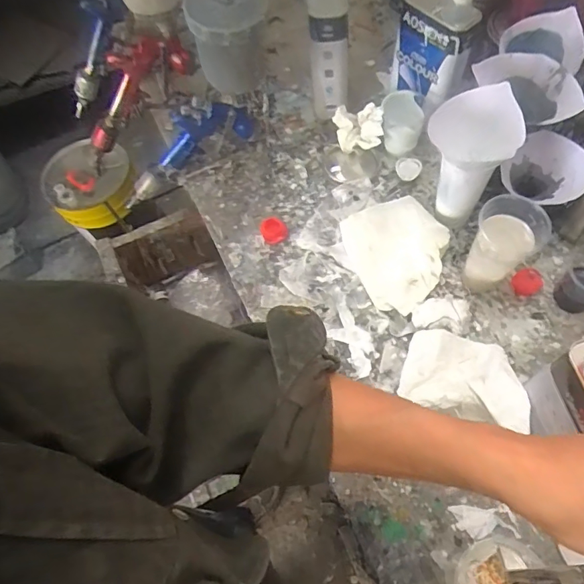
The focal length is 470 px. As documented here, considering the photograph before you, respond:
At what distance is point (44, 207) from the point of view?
177.7 centimetres

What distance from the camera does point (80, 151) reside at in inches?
60.82

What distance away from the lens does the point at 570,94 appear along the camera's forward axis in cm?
62.3

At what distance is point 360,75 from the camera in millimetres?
986

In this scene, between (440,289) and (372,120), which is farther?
(372,120)

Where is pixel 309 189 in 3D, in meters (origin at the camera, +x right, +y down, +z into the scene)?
(0.032, -0.169, 0.803)

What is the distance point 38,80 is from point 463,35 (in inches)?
66.88

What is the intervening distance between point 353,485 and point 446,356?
0.20 m

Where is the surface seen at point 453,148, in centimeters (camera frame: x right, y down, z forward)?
(21.6, -18.9, 62.7)

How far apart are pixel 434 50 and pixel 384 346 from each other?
1.520ft

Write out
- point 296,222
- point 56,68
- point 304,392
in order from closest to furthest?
point 304,392
point 296,222
point 56,68

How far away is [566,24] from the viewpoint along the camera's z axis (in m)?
0.69

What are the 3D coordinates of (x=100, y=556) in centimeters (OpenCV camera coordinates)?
(-9.7, 13.5, 23.6)

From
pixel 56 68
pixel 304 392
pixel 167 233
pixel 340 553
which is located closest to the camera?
pixel 304 392

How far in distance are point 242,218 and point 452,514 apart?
0.54 meters

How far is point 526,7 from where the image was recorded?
702mm

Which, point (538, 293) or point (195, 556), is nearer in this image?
point (195, 556)

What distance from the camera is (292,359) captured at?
287 mm

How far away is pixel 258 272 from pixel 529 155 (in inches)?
17.28

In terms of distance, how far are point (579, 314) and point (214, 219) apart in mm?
586

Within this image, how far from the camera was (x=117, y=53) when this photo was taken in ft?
2.67

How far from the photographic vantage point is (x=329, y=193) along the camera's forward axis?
2.579 feet
